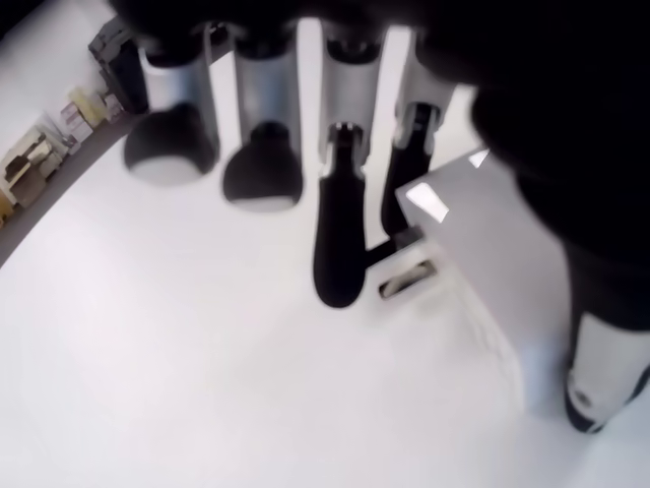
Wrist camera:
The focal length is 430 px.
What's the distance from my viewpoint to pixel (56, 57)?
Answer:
5.00 metres
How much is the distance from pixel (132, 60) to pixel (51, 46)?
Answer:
1.86 metres
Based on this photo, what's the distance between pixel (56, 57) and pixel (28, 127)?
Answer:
1.20 metres
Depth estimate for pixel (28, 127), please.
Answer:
5.12 metres
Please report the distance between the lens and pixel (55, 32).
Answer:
4.78 metres
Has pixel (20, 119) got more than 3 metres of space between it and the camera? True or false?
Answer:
true
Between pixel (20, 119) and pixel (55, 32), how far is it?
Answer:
1.50 metres
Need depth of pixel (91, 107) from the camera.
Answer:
5.44 metres
